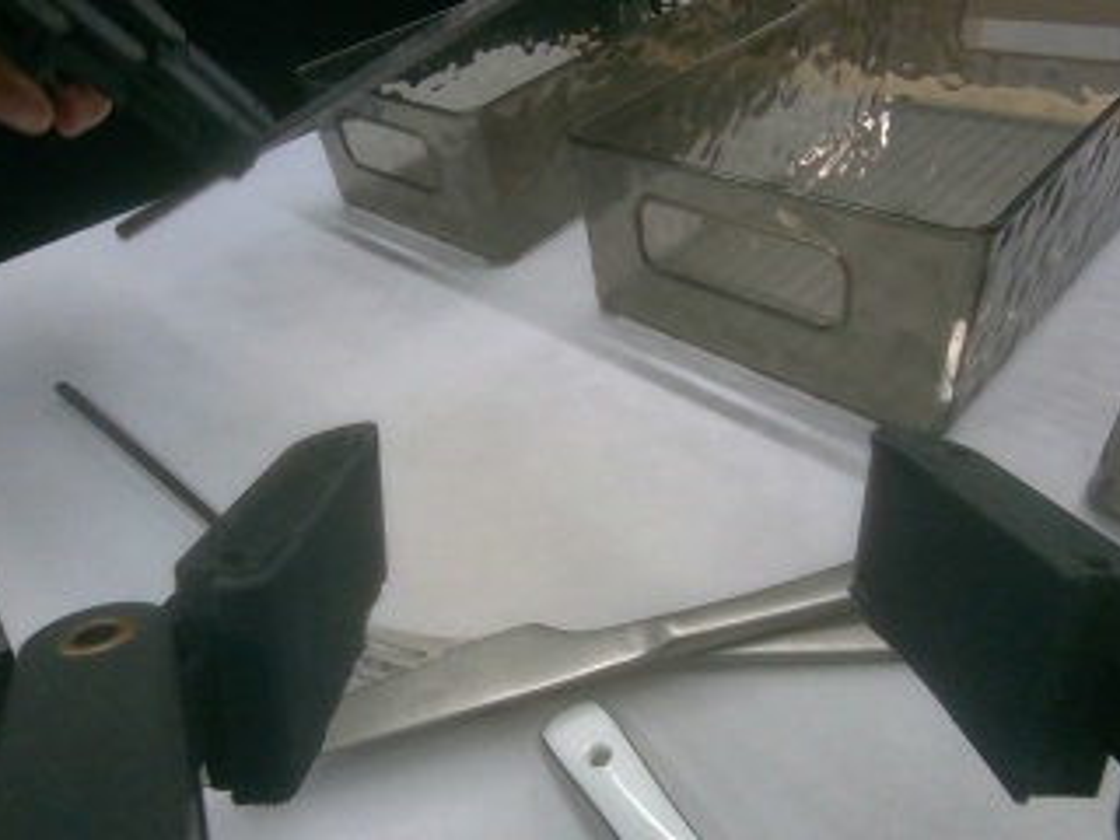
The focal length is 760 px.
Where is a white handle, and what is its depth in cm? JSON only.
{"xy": [593, 747], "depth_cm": 17.9}
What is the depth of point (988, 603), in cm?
7.7
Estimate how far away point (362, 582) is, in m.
0.09
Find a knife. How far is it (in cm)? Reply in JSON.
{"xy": [530, 659], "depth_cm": 19.3}
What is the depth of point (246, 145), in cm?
27.4
